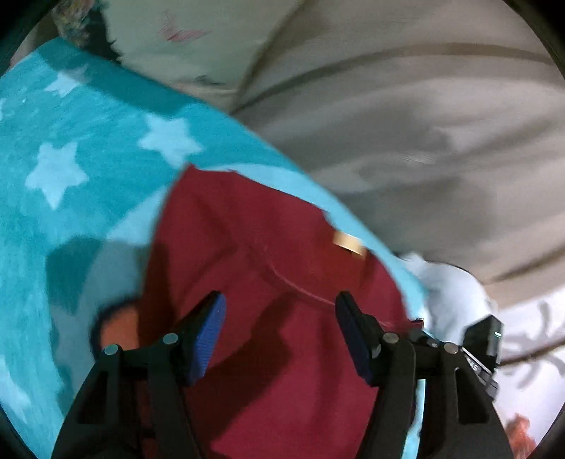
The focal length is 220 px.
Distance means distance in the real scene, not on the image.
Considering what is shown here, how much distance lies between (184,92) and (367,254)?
0.995 ft

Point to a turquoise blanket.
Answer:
(70, 124)

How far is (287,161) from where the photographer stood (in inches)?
9.98

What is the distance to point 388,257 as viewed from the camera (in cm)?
34.6

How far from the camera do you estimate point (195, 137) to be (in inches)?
7.01

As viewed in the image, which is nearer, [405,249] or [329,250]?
[329,250]

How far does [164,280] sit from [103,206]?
7.0cm

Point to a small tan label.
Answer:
[349,244]

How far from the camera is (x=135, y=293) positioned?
4.61 inches

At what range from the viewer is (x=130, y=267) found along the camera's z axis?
0.392 feet

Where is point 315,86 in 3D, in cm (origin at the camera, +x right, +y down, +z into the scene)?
(3.8, -16.7, 19.6)

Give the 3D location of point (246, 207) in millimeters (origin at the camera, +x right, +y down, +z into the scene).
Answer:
(-30, -25, 180)

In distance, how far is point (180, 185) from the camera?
0.514 ft

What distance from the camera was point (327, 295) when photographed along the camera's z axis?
0.660 feet

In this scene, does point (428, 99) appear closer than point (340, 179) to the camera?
Yes

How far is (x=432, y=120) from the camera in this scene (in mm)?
174

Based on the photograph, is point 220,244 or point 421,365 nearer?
point 421,365

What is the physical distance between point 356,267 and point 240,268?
0.155 m

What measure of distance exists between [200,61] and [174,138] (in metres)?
0.076
